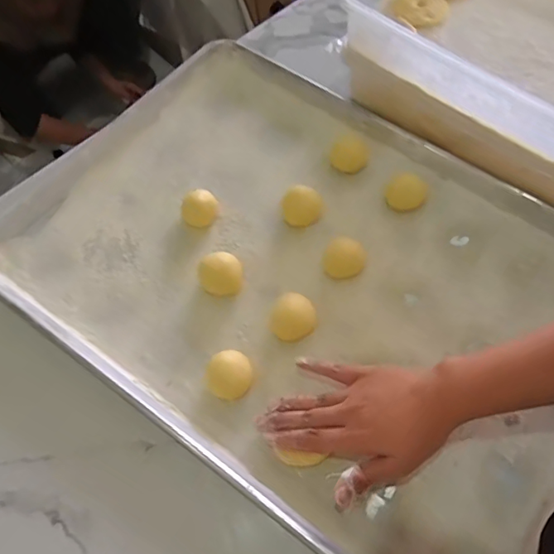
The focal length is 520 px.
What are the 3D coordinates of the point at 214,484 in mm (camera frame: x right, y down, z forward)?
(-53, 181, 455)

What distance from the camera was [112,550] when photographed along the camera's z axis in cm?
43.7

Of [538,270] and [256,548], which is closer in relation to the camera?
[256,548]

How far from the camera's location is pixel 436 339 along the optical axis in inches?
18.91

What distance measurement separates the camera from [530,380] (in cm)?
36.5

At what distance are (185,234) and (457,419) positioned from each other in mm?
332

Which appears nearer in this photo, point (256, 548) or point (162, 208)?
point (256, 548)

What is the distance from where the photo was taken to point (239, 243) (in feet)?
1.83

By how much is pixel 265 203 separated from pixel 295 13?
0.31 metres

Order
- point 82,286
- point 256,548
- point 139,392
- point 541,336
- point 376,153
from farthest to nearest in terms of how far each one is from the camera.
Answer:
point 376,153 > point 82,286 > point 139,392 > point 256,548 > point 541,336

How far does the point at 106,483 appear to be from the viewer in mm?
463

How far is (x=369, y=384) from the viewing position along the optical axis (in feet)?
1.40

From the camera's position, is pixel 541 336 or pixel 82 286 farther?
pixel 82 286

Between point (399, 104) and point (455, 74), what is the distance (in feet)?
0.32

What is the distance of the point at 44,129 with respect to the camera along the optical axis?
1.52 m

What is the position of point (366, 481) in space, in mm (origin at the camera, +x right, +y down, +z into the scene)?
(71, 162, 400)

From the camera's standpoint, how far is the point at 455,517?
0.42 metres

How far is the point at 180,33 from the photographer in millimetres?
1339

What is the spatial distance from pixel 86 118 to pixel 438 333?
4.552 feet

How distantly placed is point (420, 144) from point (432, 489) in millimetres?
363

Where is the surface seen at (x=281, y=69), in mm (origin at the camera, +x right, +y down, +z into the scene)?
(9, -250, 650)

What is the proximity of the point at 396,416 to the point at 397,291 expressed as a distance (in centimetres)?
14.5

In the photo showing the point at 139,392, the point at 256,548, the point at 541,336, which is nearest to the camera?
the point at 541,336
